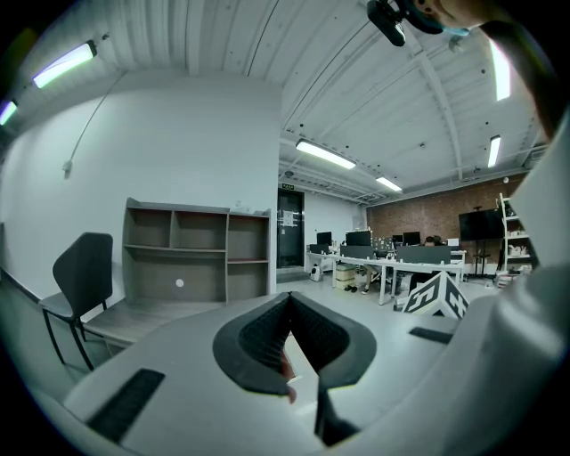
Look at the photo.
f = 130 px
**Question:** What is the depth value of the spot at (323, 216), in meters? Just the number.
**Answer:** 4.24

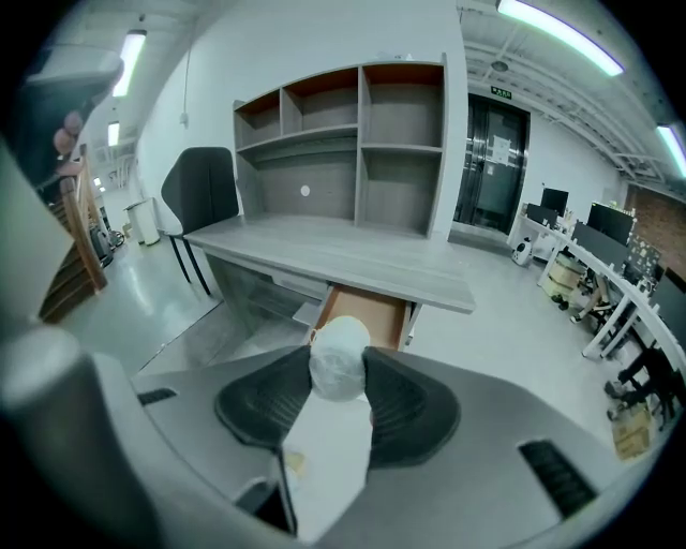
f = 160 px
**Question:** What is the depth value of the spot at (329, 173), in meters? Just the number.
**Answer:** 0.63

